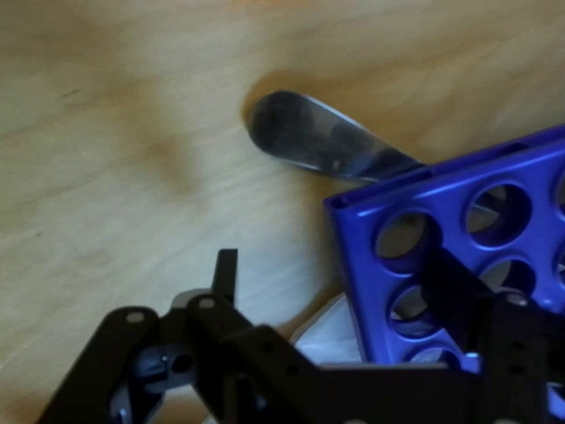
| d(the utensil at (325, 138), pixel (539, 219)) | 84 mm |
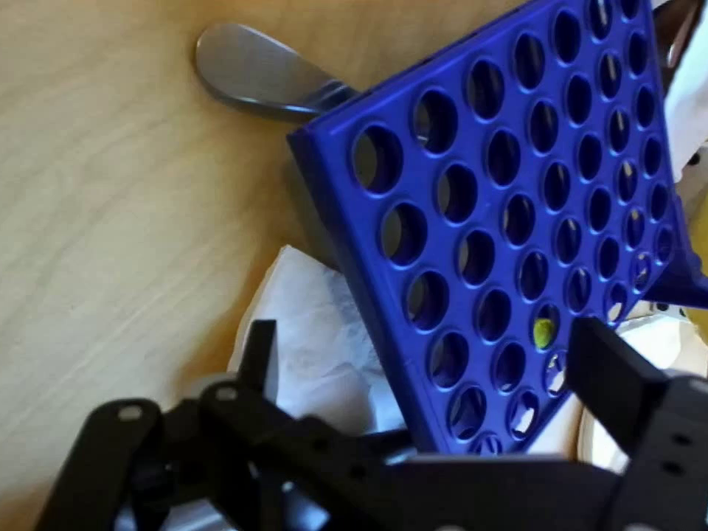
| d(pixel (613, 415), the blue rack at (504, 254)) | 125 mm |
